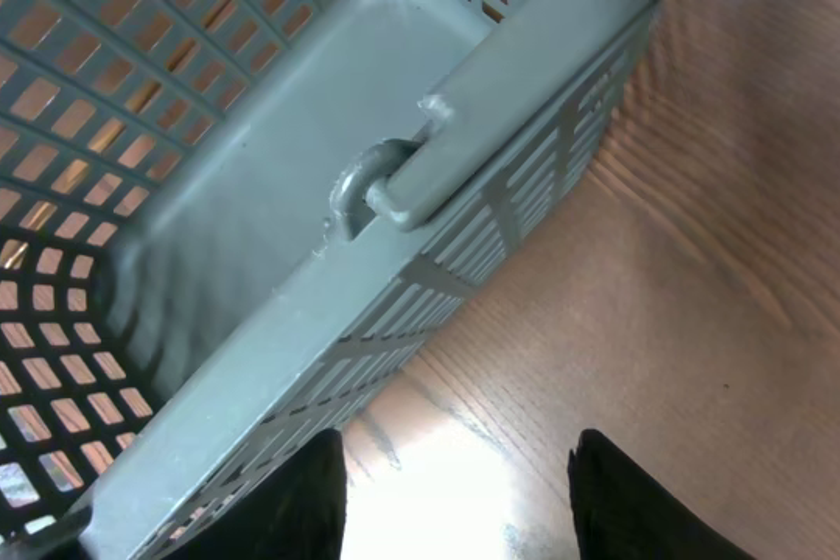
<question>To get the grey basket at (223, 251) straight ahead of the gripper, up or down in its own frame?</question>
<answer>Move the gripper down.</answer>
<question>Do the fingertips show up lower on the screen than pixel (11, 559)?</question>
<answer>No.</answer>
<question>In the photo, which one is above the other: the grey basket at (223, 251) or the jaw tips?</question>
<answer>In the photo, the grey basket at (223, 251) is above the jaw tips.</answer>
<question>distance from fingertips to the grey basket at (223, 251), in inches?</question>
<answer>Distance is 13.1 in.</answer>
